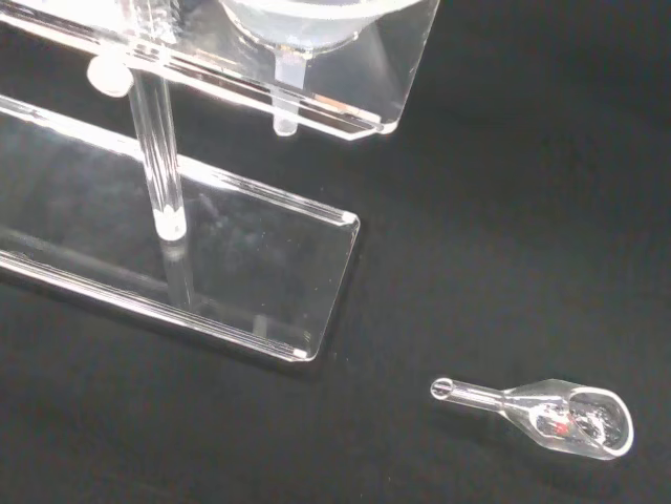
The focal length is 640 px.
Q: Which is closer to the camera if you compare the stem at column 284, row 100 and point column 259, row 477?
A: stem at column 284, row 100
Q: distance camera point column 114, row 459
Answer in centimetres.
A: 30.8
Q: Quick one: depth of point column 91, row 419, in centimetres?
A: 31.4
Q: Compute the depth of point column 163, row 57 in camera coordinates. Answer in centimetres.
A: 19.0
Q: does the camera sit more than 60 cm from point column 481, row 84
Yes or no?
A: no
